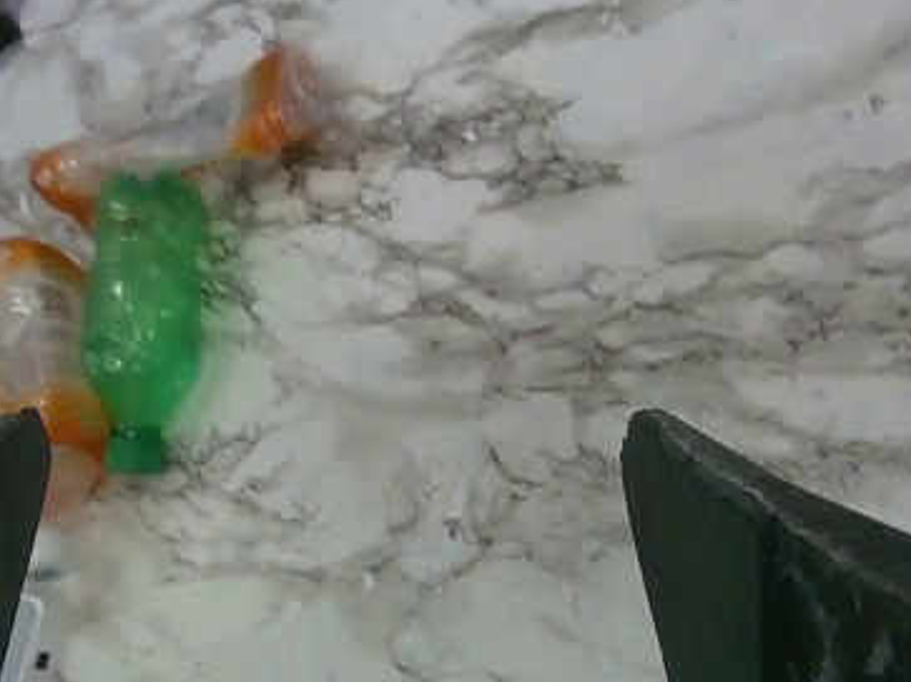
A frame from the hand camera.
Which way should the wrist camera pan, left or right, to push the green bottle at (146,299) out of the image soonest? right
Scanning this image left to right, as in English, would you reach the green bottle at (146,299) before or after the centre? before
